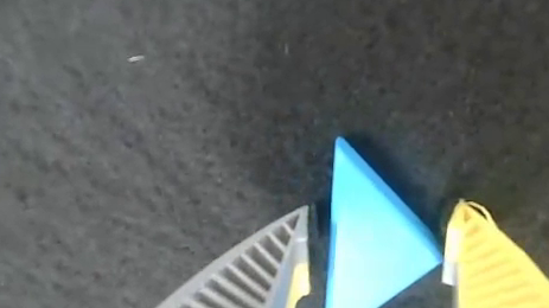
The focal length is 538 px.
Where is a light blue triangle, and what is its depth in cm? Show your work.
Location: (371, 242)
Edge pixels: (329, 238), (438, 244)
Apparent span = √((438 - 329)² + (244 - 238)²) = 109 px
Real span ≈ 2.2 cm
Distance from the camera = focal length × real span / apparent span = 538 × 2.2 / 109 = 10.9 cm
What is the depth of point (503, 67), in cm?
10.2
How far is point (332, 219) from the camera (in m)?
0.109
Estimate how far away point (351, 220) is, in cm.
10.8
